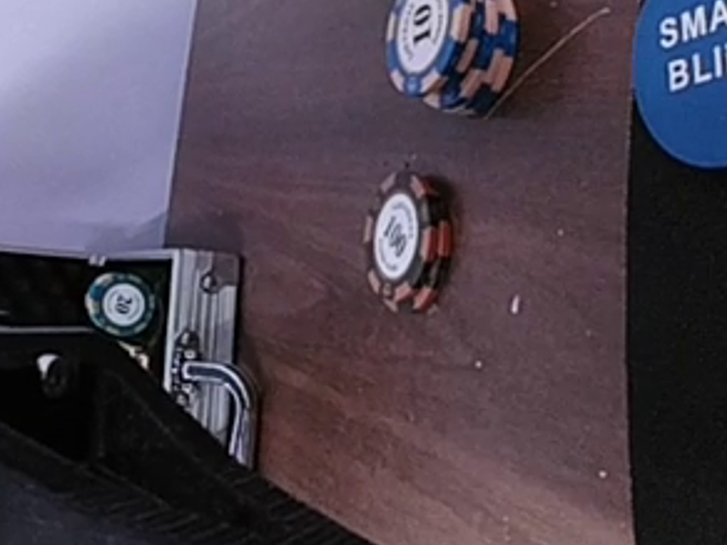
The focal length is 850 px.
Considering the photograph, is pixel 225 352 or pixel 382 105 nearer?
pixel 382 105

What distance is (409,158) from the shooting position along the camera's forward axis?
0.27 metres

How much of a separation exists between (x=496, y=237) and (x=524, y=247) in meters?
0.01

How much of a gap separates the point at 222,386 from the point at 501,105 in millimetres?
206

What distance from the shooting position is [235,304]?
0.40 m

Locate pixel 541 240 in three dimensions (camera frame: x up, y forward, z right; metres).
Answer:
(0.008, 0.207, 0.044)

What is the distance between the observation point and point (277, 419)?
345 millimetres

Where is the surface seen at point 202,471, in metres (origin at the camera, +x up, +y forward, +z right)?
(-0.028, 0.117, -0.022)

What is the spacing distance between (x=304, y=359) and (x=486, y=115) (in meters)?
0.14

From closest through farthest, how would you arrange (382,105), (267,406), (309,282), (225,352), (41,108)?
(382,105), (309,282), (267,406), (225,352), (41,108)

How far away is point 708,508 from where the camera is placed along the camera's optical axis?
0.15 meters

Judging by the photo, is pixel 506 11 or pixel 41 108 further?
pixel 41 108

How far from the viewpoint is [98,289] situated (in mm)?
528

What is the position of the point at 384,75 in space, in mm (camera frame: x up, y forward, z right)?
(68, 287, 8)

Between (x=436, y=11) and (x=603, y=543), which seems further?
(x=436, y=11)

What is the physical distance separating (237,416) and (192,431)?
244 millimetres

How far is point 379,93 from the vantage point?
0.954 feet

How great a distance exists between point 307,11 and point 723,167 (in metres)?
0.24

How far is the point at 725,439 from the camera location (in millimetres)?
148

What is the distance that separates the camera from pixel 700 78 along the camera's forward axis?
0.15 meters

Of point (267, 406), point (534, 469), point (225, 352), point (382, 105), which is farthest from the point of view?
point (225, 352)

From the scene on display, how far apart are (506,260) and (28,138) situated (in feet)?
1.44

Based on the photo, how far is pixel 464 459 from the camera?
0.746 feet
